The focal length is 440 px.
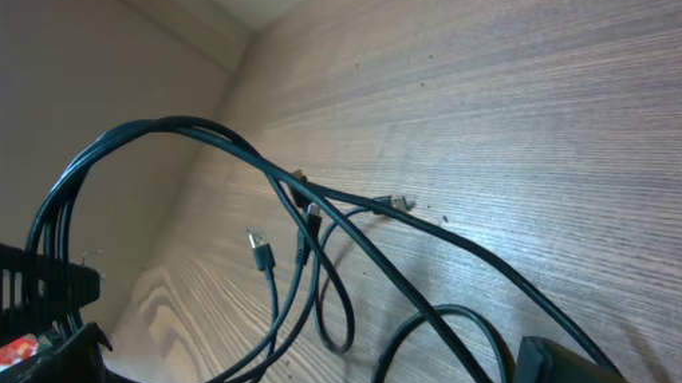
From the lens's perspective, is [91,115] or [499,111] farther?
[91,115]

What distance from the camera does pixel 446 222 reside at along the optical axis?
0.33 meters

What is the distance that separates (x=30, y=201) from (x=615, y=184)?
2.972 feet

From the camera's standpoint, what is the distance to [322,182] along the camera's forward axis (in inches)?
19.39

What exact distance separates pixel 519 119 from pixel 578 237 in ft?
0.34

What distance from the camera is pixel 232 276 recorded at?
56.1cm

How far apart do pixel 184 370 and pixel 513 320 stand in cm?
45.2

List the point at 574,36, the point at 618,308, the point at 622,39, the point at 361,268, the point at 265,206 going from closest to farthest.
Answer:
the point at 618,308
the point at 622,39
the point at 574,36
the point at 361,268
the point at 265,206

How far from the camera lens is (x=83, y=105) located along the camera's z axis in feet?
2.68

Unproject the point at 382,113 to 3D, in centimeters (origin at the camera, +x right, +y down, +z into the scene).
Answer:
(4.3, -8.2, 46.0)

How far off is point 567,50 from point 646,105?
79 millimetres

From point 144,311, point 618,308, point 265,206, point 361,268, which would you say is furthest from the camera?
point 144,311

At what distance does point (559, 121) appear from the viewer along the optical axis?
0.30 m

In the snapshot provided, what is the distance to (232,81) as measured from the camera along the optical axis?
960 mm

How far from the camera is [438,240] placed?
33.2 cm

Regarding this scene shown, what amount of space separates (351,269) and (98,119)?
692mm

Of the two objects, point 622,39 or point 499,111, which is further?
point 499,111

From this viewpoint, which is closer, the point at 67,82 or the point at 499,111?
the point at 499,111

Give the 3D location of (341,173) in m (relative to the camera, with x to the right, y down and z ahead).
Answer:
(-0.001, -0.020, 0.472)

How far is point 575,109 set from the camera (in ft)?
0.96

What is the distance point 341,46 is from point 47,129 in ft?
1.93

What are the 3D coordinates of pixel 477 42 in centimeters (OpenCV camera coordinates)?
(12.1, -13.3, 39.6)

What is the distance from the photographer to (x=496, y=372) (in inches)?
10.10
